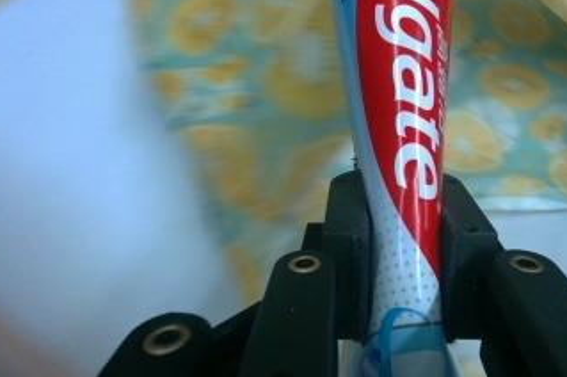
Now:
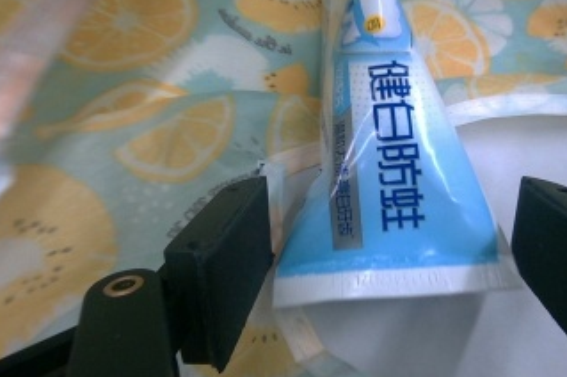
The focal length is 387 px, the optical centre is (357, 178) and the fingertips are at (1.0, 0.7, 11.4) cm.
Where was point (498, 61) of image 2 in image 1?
[508, 155]
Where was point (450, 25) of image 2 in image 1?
[478, 130]
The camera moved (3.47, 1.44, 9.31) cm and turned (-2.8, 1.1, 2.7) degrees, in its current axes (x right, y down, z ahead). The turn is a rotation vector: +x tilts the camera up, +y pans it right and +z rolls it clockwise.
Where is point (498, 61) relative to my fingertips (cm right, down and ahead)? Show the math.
In image 1: (508, 155)
Lens distortion: small
With the camera's turn undone = (508, 155) rotated by (2.8, -1.1, -2.7) degrees = (498, 129)
Parallax in y = 129 - 61 = 68 px
Pixels from centre = 129 - 178 = -49 px
Depth = (focal length × move down - pixels from centre × move ahead) / parallax = (387 × 1.44 - (-49) × 9.31) / 68 = (557.28 - (-456.19)) / 68 = 1013.47 / 68 = 14.9 cm
Right of the camera = (x - centre x) × depth / focal length = (498 - 357) × 14.9 / 387 = 5.4 cm
Down from the camera = (y - centre y) × depth / focal length = (61 - 178) × 14.9 / 387 = -4.5 cm
From the fingertips = (right, down, depth) - fingertips = (5.4, -4.5, 14.9) - (1.0, 0.7, 11.4) = (4.4, -5.2, 3.5) cm
If I closed now, would that point be between the fingertips? no
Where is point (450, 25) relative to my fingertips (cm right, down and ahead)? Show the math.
In image 1: (478, 130)
Lens distortion: small
With the camera's turn undone = (478, 130) rotated by (2.8, -1.1, -2.7) degrees = (468, 106)
Parallax in y = 106 - 25 = 81 px
Pixels from centre = 106 - 178 = -72 px
Depth = (focal length × move down - pixels from centre × move ahead) / parallax = (387 × 1.44 - (-72) × 9.31) / 81 = (557.28 - (-670.32)) / 81 = 1227.6 / 81 = 15.2 cm
Right of the camera = (x - centre x) × depth / focal length = (450 - 357) × 15.2 / 387 = 3.7 cm
Down from the camera = (y - centre y) × depth / focal length = (25 - 178) × 15.2 / 387 = -6.0 cm
From the fingertips = (right, down, depth) - fingertips = (3.7, -6.0, 15.2) - (1.0, 0.7, 11.4) = (2.7, -6.7, 3.8) cm
If I closed now, would that point be between the fingertips? no
